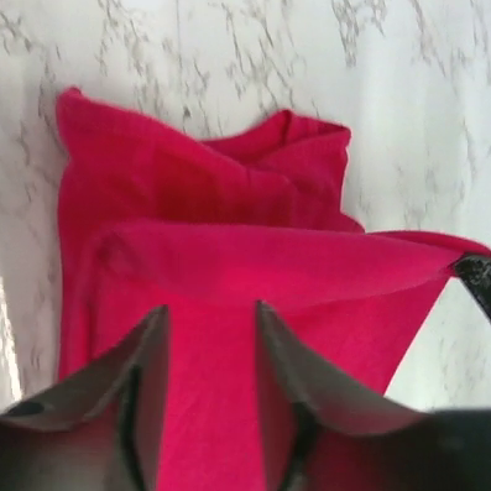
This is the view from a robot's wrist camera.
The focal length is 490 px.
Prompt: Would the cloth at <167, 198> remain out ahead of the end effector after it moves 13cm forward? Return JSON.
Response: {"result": false}

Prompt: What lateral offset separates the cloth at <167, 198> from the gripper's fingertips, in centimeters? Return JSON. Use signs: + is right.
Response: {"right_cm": -2.1}

